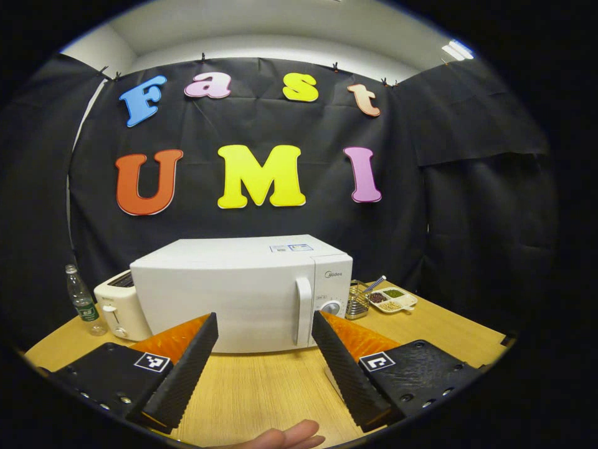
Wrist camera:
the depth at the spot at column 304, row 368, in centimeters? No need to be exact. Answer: Maybe 29 cm.
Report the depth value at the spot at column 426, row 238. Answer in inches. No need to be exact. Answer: About 36 in from the camera.
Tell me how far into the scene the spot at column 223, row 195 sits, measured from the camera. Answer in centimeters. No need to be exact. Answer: Close to 69 cm.
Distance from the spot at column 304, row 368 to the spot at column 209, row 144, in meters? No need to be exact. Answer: It's about 0.86 m.
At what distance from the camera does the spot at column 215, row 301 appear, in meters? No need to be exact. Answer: Somewhere near 0.29 m.
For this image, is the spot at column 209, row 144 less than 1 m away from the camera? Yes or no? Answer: yes
